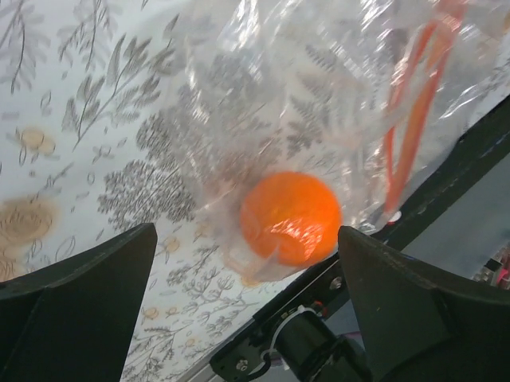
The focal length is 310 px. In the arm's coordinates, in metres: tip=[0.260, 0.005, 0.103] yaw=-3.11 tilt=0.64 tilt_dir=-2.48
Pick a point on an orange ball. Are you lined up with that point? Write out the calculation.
Orange ball: pixel (291, 212)
Spot straight below the gripper: (179, 164)
Error right in the image ≈ 0.055 m
Error up in the image ≈ -0.027 m
Image right, in the arm's axes = (cos(yaw), sin(yaw)) = (cos(-3.11), sin(-3.11)) = (-1.000, -0.032)
Image up, in the arm's axes = (-sin(yaw), cos(yaw)) = (0.032, -1.000)
Move = error right * image right + error up * image up = 0.055 * (-1.000, -0.032) + (-0.027) * (0.032, -1.000) = (-0.056, 0.025) m
Target = tip + move = (0.260, 0.005) + (-0.056, 0.025) = (0.204, 0.030) m
Distance to move = sqrt((-0.056)^2 + 0.025^2) = 0.061 m
Lined up (within 0.02 m)? 0.061 >= 0.02, so no
